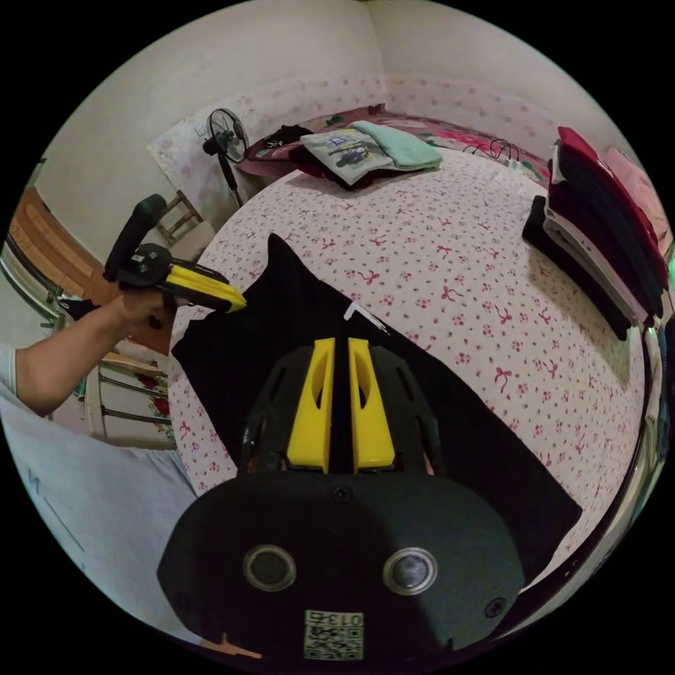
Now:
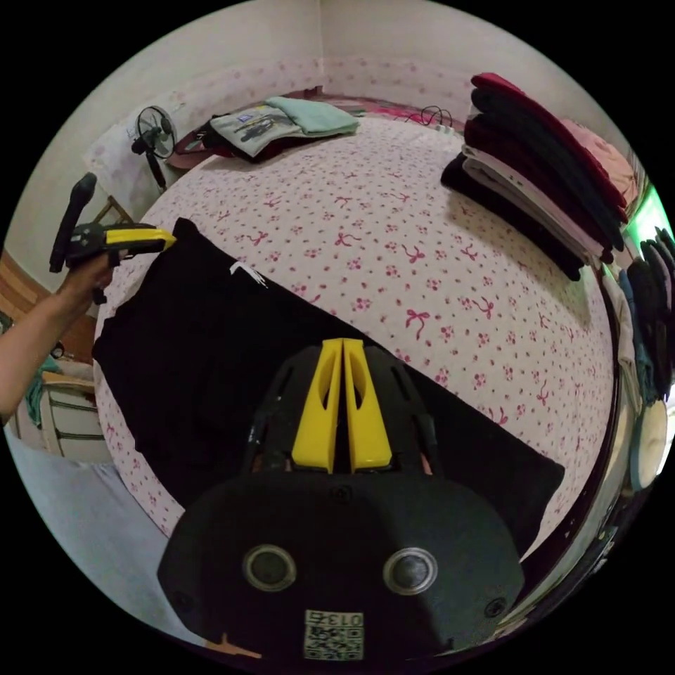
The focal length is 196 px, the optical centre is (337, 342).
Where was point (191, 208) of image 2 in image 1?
[287, 226]
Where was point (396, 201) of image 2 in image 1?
[488, 257]
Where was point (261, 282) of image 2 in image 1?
[382, 328]
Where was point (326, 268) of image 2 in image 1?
[435, 320]
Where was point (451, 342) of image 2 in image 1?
[524, 398]
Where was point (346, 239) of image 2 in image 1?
[450, 293]
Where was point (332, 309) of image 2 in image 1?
[441, 359]
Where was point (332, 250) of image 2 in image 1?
[439, 303]
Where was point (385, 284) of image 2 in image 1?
[482, 342]
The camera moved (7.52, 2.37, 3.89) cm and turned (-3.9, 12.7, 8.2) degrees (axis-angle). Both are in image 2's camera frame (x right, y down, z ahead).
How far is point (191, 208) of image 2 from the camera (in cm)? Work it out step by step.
Same point in image 1: (287, 226)
Lens distortion: too large to triangulate
Depth ≈ 26.2 cm
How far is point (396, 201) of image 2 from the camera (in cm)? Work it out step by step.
Same point in image 1: (488, 257)
Lens distortion: too large to triangulate
Depth ≈ 23.6 cm
